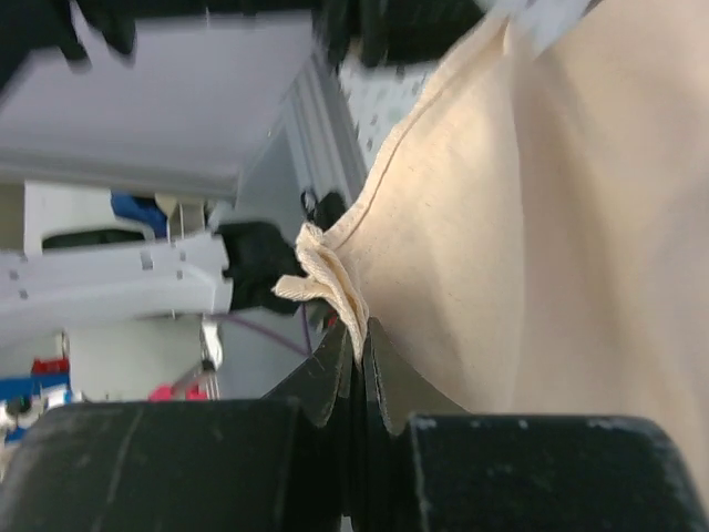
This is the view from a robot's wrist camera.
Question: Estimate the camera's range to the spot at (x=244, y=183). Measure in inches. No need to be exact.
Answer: 29

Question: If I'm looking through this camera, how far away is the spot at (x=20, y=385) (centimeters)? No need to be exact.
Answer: 199

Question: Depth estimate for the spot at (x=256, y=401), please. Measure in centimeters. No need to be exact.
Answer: 3

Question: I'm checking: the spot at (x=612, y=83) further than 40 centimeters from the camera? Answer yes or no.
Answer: No.

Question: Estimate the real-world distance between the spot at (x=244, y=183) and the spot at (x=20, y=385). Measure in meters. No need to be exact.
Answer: 1.97

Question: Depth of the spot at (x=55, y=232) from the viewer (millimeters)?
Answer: 2138

